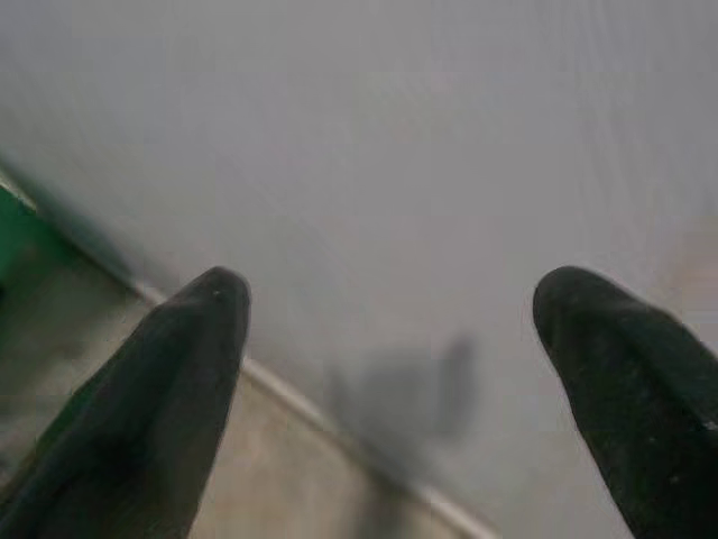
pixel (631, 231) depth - 14 centimeters
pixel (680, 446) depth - 6 centimeters
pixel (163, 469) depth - 6 centimeters
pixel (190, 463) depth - 7 centimeters
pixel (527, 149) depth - 14 centimeters
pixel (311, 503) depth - 61 centimeters
